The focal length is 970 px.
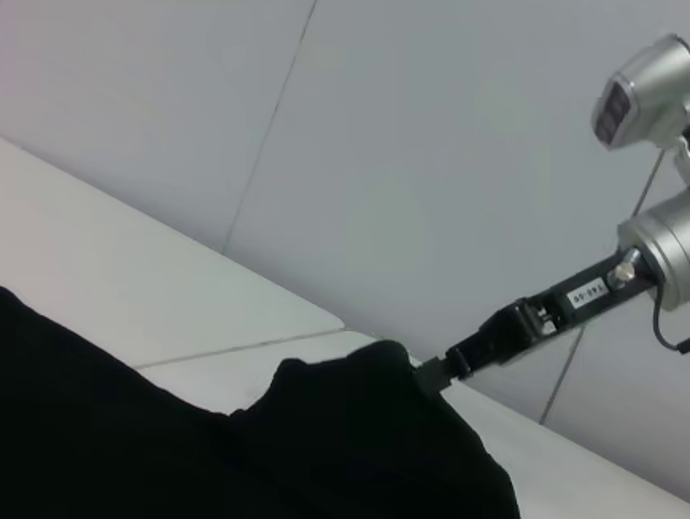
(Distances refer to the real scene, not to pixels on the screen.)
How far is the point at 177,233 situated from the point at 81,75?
0.704 feet

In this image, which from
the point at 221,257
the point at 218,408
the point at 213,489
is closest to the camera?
the point at 213,489

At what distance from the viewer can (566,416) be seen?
848 mm

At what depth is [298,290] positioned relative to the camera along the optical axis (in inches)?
37.93

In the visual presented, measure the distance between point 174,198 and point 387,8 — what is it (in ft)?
1.003

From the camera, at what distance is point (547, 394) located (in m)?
0.853

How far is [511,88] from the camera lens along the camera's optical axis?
85.7 centimetres

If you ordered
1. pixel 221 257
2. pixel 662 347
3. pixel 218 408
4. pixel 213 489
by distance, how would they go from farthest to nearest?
1. pixel 221 257
2. pixel 662 347
3. pixel 218 408
4. pixel 213 489

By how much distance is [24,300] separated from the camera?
2.212 feet

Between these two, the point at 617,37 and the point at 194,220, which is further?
the point at 194,220

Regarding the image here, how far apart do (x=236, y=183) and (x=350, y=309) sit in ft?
0.592

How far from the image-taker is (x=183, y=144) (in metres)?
1.015

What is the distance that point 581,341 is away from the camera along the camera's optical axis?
838 mm

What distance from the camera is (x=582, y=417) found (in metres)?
0.844

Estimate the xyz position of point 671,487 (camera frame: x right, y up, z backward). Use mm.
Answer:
(271, -189, -819)

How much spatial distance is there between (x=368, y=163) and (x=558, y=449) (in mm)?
314

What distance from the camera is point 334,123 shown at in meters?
0.936

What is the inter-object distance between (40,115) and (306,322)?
1.419 feet

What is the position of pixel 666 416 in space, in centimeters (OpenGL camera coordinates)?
(26.7, -13.0, -81.6)

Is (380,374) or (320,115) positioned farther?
(320,115)

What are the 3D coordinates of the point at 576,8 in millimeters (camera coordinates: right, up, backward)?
(198, 215, -832)

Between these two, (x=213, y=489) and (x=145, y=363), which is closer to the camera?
(x=213, y=489)

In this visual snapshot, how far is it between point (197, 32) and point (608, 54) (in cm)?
41.8
